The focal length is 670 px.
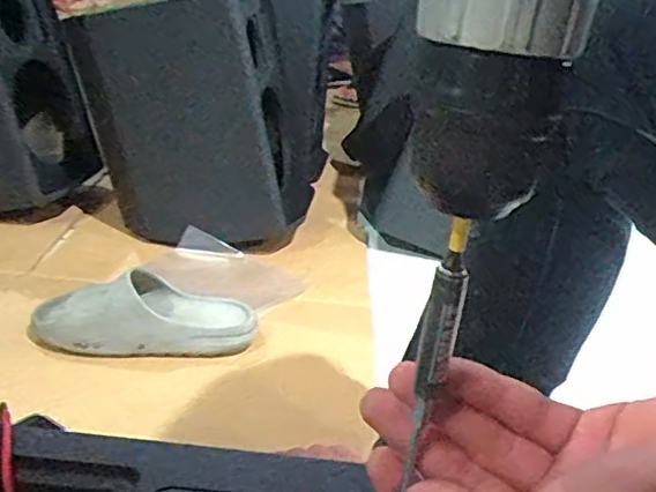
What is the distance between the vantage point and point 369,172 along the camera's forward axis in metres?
1.66

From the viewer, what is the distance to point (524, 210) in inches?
18.91

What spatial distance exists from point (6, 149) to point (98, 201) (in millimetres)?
185

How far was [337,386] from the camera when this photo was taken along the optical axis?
0.84 metres

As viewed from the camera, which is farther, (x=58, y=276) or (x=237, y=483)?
(x=58, y=276)

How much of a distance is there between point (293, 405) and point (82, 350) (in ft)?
0.89

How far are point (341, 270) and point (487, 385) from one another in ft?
2.90

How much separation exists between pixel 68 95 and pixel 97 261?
356 millimetres

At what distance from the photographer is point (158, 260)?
1.08 meters

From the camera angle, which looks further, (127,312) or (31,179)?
(31,179)

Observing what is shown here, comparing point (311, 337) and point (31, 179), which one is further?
point (31, 179)

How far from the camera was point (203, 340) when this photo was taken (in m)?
0.85

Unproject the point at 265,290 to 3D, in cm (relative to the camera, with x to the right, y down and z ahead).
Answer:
(-9.6, 6.8, 102.3)

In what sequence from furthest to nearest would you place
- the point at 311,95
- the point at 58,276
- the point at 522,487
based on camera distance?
the point at 311,95, the point at 58,276, the point at 522,487

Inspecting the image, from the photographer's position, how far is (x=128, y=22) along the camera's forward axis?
1088 millimetres

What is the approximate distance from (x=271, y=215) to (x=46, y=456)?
1262 millimetres

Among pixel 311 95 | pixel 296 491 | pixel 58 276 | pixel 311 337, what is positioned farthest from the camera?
pixel 311 95

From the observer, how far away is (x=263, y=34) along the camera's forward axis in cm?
114.8

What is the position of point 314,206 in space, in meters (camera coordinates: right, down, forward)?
(-0.025, -0.076, 1.288)

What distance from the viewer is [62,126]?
1.28 meters

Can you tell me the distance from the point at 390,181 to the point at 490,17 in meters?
1.01

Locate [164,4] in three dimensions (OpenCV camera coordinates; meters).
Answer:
(-0.239, -0.354, 0.985)

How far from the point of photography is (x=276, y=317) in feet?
3.12
